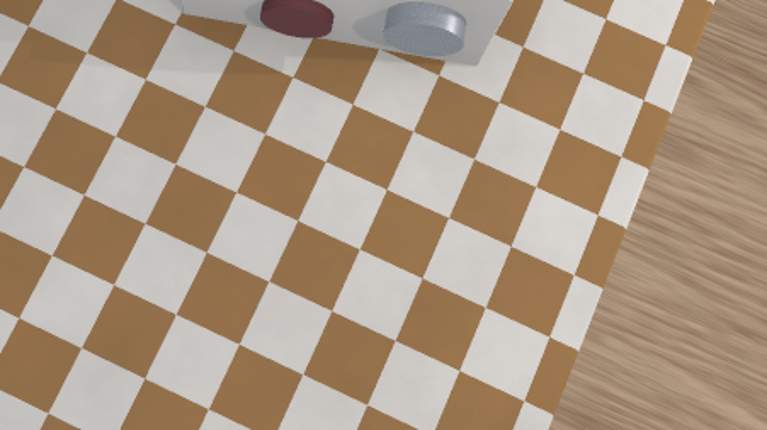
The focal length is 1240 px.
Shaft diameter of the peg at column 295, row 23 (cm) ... 4cm
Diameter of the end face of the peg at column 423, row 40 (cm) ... 4cm
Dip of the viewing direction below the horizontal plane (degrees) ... 75°
